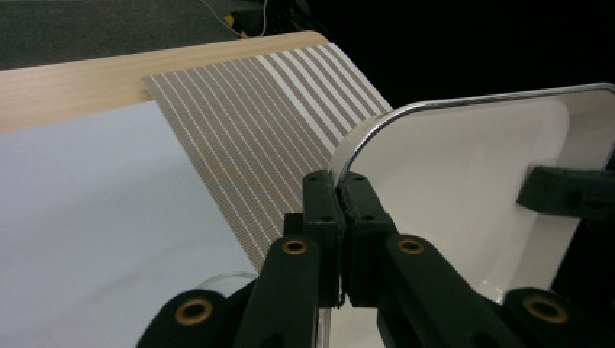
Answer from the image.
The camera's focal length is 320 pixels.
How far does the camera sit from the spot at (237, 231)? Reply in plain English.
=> It's 293 mm away.
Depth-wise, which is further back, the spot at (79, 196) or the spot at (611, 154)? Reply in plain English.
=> The spot at (79, 196) is the more distant one.
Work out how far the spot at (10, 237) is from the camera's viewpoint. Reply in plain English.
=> Close to 232 mm.
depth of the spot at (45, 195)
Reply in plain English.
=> 254 mm or so.
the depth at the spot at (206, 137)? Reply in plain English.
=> Close to 334 mm.
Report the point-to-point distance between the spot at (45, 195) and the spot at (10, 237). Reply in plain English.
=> Close to 38 mm.
